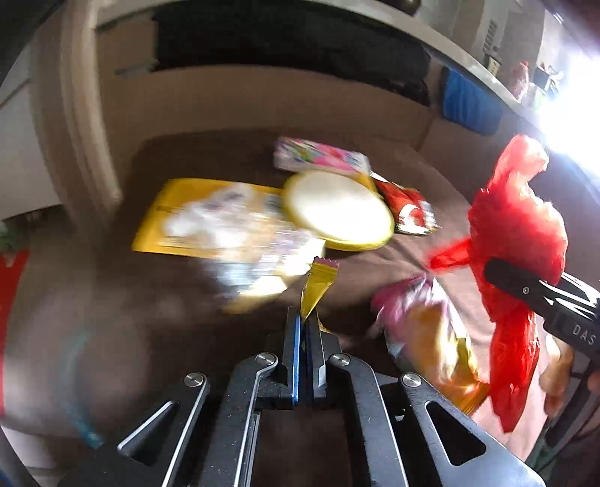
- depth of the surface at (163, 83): 35.2 cm
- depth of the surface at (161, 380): 10.7 cm
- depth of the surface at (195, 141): 28.4 cm
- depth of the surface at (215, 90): 40.8 cm
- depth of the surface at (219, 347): 13.0 cm
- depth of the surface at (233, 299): 15.3 cm
